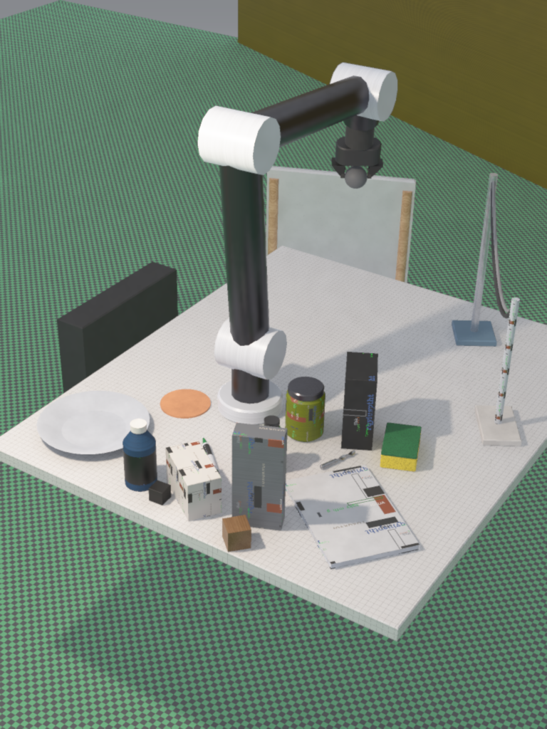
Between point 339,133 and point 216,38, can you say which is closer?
point 339,133

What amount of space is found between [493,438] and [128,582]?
120.9 cm

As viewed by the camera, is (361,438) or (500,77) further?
(500,77)

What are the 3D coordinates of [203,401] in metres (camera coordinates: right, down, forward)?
(-0.146, 0.076, 2.465)

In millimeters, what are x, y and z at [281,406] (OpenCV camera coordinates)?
(17, 85, 2435)

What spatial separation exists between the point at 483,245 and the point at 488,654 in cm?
103.8

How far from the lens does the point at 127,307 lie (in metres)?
3.669

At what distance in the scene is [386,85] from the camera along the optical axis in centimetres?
242.4

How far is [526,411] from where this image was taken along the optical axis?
246.2cm

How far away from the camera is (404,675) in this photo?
2.872 metres

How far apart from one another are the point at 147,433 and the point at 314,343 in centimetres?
62.7

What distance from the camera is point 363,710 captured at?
9.118ft

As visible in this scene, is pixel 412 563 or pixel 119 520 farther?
pixel 119 520

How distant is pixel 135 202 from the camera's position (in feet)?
17.039

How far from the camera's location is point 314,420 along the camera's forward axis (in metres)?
2.326

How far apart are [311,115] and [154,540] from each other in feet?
4.835

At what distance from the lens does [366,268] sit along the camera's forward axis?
136.32 inches
